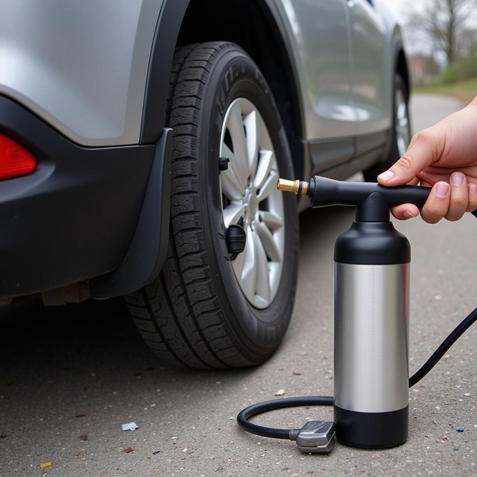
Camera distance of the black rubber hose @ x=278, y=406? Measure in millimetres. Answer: 1124 mm.
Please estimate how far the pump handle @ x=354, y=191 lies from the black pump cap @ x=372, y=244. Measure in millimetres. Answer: 57 mm.
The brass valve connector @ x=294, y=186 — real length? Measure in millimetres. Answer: 33 mm.
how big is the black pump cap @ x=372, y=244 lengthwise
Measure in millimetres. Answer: 73 mm.
